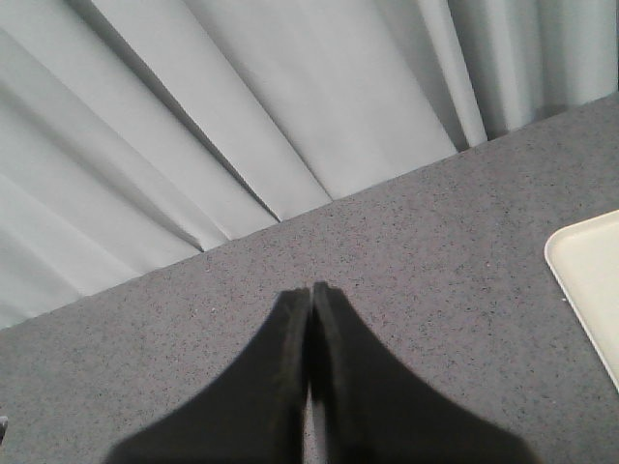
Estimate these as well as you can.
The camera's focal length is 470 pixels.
Comparing pixel 512,356 with pixel 358,372, the object at greater depth is pixel 512,356.
Pixel 589,154 has a depth from the camera of 22 inches.
The distance from pixel 589,154 to pixel 317,363 is 23 inches.
The scene depth at pixel 189,376 is 24 inches.
The camera sees pixel 317,363 at a depth of 4 inches.
Of pixel 585,435 and pixel 358,68, the more distant from the viewpoint is pixel 358,68.
